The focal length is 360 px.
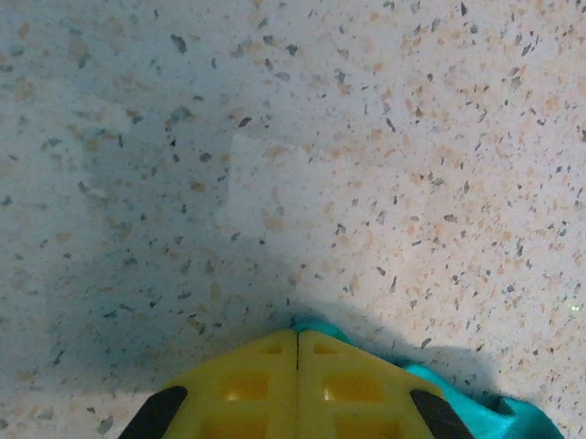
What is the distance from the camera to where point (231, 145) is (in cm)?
8.4

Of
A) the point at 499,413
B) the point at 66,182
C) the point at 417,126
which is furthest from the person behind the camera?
the point at 499,413

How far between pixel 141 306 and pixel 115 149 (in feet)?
0.119

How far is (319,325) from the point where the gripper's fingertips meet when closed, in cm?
0.9

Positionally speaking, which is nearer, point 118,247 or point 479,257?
point 118,247

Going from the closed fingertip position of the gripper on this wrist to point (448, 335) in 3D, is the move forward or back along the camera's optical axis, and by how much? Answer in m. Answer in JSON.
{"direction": "forward", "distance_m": 0.022}

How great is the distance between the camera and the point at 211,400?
0.200ft

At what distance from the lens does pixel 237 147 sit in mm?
85

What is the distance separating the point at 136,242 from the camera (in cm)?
8.1

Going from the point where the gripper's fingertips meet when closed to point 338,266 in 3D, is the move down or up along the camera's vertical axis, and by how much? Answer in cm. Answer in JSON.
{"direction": "up", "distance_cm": 2.1}

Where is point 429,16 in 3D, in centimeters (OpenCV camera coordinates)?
(3.7, -5.5, 9.6)

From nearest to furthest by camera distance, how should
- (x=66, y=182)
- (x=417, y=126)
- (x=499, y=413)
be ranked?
1. (x=66, y=182)
2. (x=417, y=126)
3. (x=499, y=413)

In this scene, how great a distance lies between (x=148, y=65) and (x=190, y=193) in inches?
1.14

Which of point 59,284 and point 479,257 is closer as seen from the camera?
point 59,284

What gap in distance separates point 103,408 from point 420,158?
0.341ft

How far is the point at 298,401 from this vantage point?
60 mm

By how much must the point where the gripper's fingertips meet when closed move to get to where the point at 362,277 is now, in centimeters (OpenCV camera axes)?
(1.8, -1.8, 0.8)

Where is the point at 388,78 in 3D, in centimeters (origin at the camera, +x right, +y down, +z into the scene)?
(2.6, -3.8, 9.5)

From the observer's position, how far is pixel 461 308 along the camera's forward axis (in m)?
0.115

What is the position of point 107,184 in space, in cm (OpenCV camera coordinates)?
(-4.0, -0.8, 7.7)

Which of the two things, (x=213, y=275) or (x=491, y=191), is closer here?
(x=213, y=275)

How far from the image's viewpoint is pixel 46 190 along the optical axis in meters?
0.073

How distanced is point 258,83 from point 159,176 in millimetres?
32

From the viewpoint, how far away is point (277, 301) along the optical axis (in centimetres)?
9.4

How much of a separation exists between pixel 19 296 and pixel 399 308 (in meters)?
0.096

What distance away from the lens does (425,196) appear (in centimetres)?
10.4
